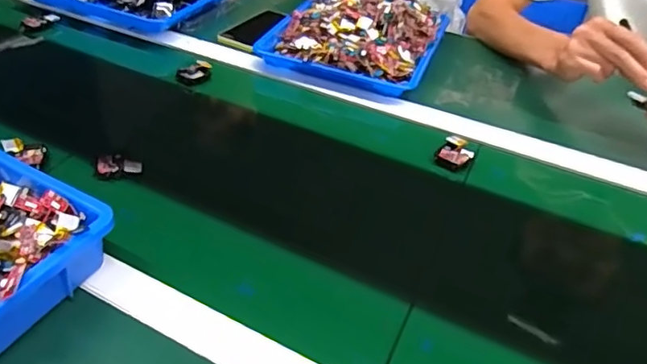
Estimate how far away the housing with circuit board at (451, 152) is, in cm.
66.9
